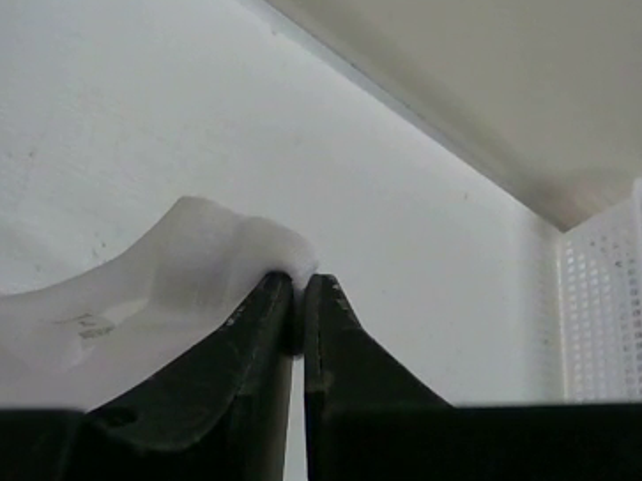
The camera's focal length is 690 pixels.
- Estimate the camera's range to the spot at pixel [91, 140].
- 14.5 inches
- Find the depth of the spot at pixel [283, 66].
- 19.5 inches
- What's the z-distance of the spot at pixel [184, 163] from the camera?
- 16.2 inches
- Checking: how far is the spot at pixel [619, 299] from the spot at pixel [418, 36]?
- 13.0 inches
- how much farther is the spot at pixel [572, 195] compared to the spot at pixel [4, 115]
- 16.1 inches
- What is the distance between the camera and the spot at pixel [619, 299]?
- 26.4 inches
- depth from camera for the spot at pixel [418, 36]
- 21.6 inches
